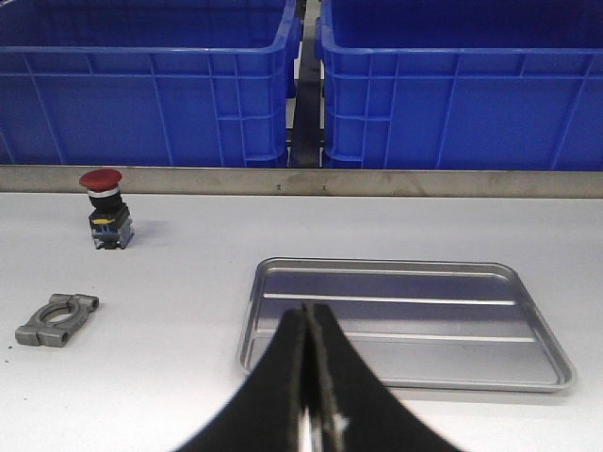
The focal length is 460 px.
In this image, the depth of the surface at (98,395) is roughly 12.5 inches.
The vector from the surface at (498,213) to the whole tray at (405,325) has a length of 9.5 inches.
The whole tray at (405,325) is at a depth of 14.6 inches.
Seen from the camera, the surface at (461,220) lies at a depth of 20.7 inches.
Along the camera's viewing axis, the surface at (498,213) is 21.3 inches out.
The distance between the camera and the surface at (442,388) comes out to 12.5 inches.
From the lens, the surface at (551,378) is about 12.8 inches away.
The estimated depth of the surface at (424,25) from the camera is 29.8 inches.
